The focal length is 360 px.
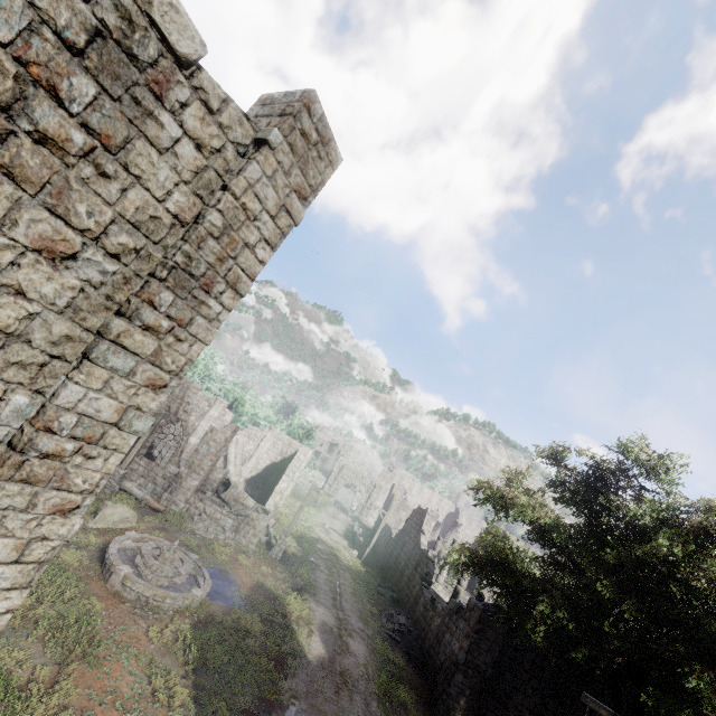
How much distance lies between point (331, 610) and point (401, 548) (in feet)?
46.0

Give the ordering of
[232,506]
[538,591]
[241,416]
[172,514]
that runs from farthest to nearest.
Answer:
[241,416] → [232,506] → [172,514] → [538,591]

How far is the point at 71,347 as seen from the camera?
181 inches

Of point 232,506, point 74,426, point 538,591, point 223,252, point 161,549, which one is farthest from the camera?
point 232,506

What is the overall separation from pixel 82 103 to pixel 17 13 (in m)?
0.73

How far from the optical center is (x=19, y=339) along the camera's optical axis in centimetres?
416

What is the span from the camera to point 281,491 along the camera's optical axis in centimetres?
2792

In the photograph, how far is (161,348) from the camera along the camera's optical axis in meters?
5.27

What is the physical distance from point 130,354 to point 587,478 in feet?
55.6

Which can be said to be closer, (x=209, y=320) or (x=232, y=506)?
(x=209, y=320)

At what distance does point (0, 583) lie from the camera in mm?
4539

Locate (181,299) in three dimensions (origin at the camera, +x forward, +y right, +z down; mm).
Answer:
(5258, -2588, -863)

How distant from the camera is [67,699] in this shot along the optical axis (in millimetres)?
7793

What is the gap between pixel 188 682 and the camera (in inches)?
392

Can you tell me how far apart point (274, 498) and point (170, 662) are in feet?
58.0

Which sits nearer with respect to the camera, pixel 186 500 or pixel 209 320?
pixel 209 320

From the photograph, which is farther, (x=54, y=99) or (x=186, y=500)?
(x=186, y=500)

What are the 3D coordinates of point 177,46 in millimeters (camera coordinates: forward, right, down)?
(4379, -2210, -3811)

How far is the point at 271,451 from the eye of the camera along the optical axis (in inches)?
1592

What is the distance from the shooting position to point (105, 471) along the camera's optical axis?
5.20 metres

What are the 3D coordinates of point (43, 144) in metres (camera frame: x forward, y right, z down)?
(3.78, -3.32, -2.25)

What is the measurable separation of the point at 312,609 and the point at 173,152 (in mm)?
20091

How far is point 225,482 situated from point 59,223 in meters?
27.0
